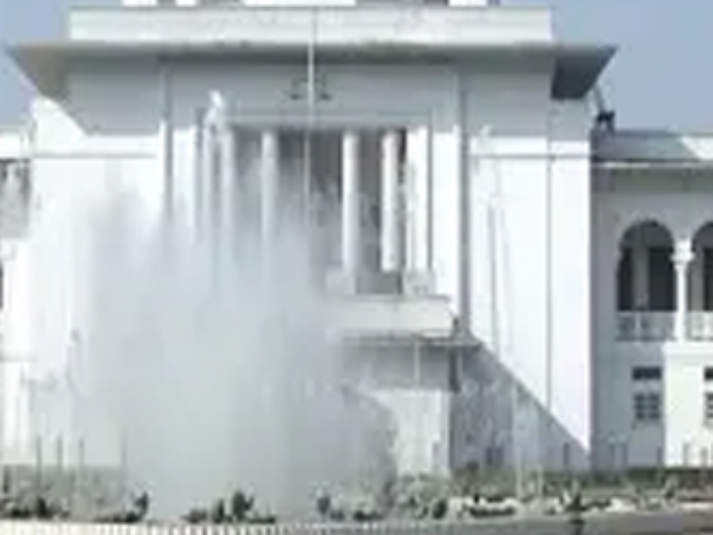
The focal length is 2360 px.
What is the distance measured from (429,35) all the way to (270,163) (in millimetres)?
4265

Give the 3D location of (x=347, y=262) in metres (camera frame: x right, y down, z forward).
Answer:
(-0.18, -0.11, 49.03)

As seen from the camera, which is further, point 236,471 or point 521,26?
point 521,26

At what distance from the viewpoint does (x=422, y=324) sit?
46.9m

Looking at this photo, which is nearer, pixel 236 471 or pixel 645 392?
pixel 236 471

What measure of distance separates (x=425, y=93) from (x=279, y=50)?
325cm

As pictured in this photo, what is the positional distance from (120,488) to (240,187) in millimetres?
22662

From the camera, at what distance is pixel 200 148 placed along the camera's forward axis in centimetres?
4904

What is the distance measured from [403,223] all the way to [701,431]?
25.3ft

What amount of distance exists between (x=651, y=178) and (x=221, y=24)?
1001 cm

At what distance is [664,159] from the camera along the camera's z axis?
51519 millimetres

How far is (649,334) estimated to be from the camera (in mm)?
50981

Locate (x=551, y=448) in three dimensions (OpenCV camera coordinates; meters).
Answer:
(3.98, 3.70, 48.71)

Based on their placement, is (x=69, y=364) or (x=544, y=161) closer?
(x=69, y=364)

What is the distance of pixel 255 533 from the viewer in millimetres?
21949

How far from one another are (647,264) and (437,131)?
702 cm

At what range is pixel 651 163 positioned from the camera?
5126 cm

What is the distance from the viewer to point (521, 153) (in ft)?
163

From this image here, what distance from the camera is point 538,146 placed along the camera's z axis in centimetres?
4991

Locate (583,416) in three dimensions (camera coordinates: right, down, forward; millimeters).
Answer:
(4676, 3066, 49072)

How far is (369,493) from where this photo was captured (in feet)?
93.4
